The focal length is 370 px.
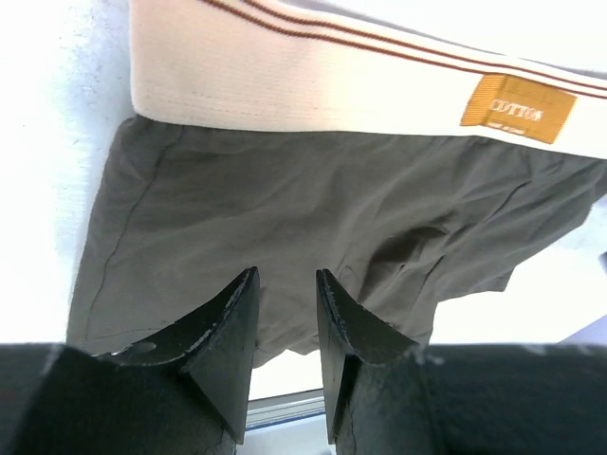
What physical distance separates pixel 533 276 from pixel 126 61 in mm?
407

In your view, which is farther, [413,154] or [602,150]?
[602,150]

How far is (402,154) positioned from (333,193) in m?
0.038

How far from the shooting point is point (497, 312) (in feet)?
1.415

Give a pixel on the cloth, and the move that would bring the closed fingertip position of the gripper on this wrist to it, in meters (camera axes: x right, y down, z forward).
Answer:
(313, 209), offset (0.011, -0.027, 0.038)

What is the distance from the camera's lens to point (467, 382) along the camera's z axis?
0.031 meters

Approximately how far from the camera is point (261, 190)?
0.543 ft

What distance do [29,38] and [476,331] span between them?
49.8 cm

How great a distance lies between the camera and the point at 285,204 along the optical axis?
179 mm

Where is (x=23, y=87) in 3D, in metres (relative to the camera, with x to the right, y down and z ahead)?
(-0.082, -0.042, 0.108)

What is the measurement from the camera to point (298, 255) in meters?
0.205

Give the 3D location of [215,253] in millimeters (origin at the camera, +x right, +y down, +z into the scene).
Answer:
(-43, 12, 187)

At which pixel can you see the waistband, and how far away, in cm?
[313, 84], 13.8 cm

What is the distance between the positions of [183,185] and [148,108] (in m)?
0.034

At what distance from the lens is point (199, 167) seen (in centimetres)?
14.8

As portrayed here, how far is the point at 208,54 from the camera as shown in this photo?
118 mm

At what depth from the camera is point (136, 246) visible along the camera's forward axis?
0.535 feet

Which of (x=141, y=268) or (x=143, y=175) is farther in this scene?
(x=141, y=268)

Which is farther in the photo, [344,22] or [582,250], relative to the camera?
[582,250]
